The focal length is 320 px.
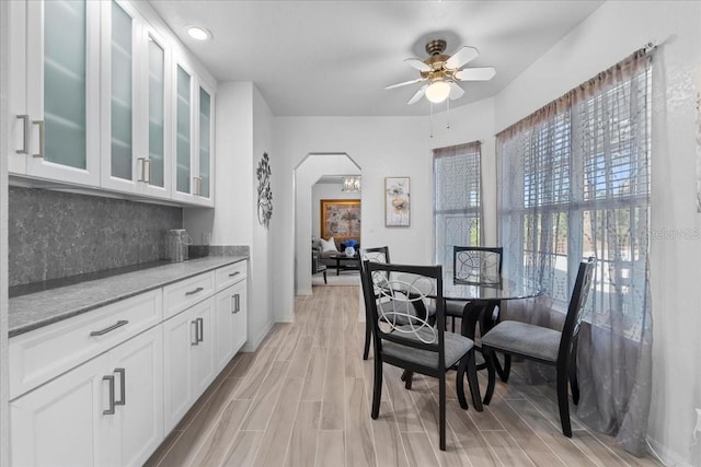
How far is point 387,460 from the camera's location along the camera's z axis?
1.58m

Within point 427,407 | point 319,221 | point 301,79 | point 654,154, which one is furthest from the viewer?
point 319,221

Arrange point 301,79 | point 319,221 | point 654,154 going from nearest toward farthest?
point 654,154 → point 301,79 → point 319,221

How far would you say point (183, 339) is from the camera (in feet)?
5.82

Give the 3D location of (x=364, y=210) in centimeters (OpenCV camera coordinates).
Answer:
(17, -29, 401)

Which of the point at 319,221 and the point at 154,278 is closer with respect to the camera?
the point at 154,278

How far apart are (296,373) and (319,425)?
708mm

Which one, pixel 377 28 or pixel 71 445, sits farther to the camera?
pixel 377 28

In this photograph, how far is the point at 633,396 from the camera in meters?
1.62

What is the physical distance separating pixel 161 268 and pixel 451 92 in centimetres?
251

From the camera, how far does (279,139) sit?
4012 mm

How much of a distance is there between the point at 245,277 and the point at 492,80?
3.00 metres

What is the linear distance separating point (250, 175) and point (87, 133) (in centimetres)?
153

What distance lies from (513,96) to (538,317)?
6.77ft

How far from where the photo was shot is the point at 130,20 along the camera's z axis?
5.97 feet

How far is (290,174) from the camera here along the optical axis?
13.1ft

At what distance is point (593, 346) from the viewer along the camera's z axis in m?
1.91

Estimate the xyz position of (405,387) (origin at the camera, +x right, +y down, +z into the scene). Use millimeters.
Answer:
(404, 1127, 2301)

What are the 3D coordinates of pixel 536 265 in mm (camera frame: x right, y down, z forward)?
(1475, 252, 2504)

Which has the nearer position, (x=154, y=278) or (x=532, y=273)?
(x=154, y=278)

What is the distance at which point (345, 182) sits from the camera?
8008mm

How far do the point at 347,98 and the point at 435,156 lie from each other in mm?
1265

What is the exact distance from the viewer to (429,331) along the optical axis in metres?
1.90
